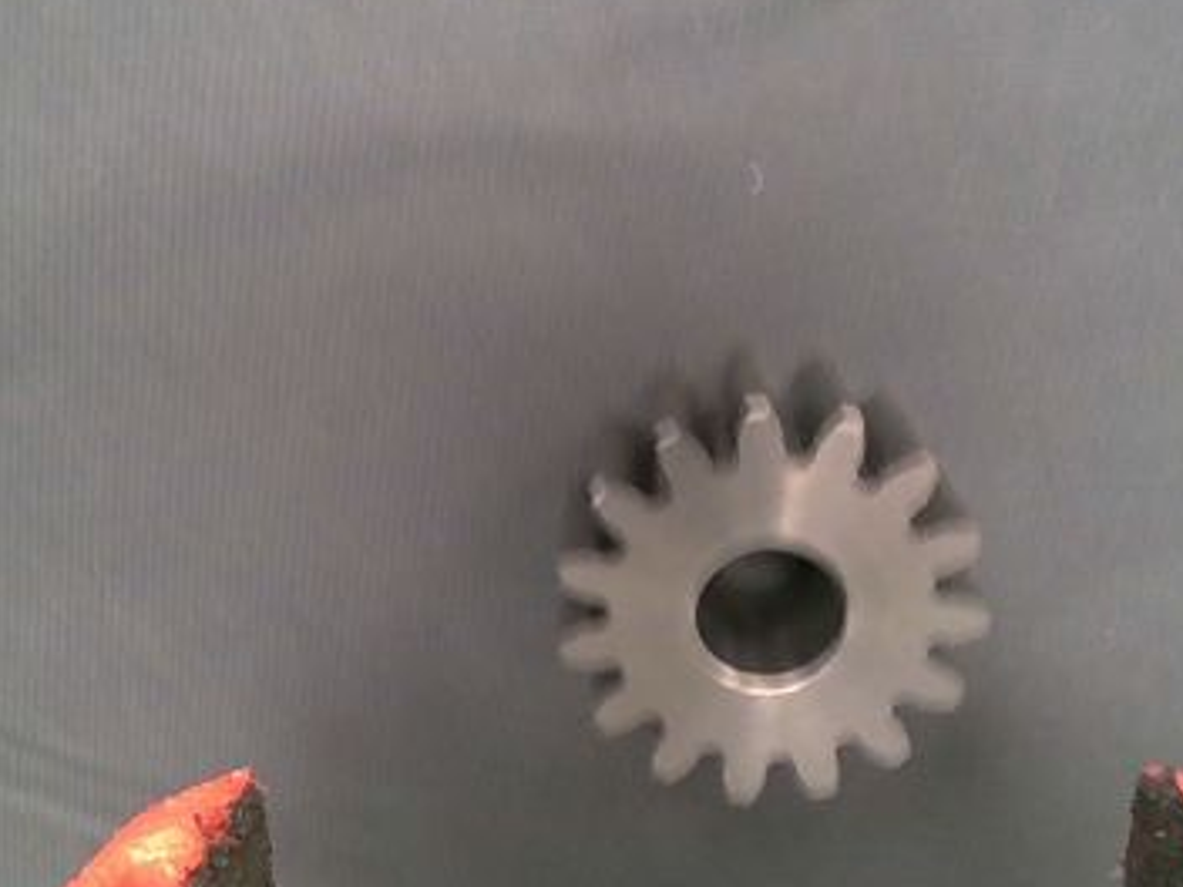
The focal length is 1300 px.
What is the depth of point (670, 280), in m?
0.138
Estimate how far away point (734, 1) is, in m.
0.128
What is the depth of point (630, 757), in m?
0.158
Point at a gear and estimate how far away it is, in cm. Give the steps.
Location: (767, 606)
Edges: (577, 604), (963, 589)
Apparent size = sqrt((963 - 577)^2 + (604 - 589)^2) = 386 px
Actual size: about 3.8 cm
Depth = focal length * actual size / apparent size = 1300 * 3.8 / 386 = 12.8 cm
